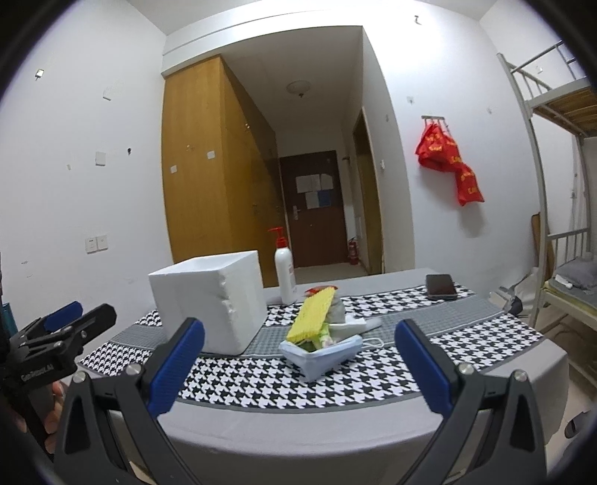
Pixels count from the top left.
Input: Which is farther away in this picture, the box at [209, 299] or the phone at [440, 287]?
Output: The phone
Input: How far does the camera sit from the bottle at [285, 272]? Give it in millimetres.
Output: 571 millimetres
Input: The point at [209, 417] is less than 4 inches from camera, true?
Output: No
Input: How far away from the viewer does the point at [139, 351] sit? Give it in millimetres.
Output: 377 millimetres
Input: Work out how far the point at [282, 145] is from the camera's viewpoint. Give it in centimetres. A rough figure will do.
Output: 390 centimetres
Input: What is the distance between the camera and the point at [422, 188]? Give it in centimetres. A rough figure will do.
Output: 133 centimetres
